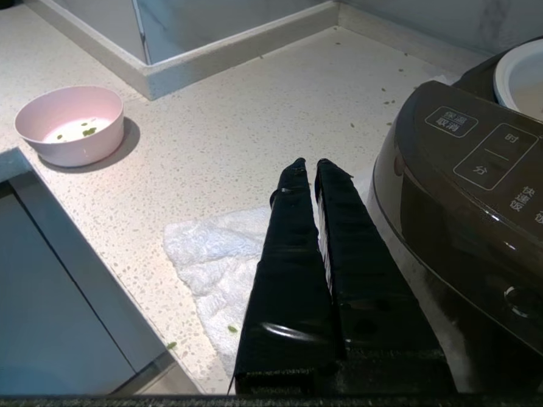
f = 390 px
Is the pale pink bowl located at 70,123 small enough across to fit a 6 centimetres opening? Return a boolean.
False
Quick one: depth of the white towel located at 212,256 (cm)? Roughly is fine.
Around 35 centimetres
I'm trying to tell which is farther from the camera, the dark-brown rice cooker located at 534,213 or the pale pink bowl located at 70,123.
The pale pink bowl
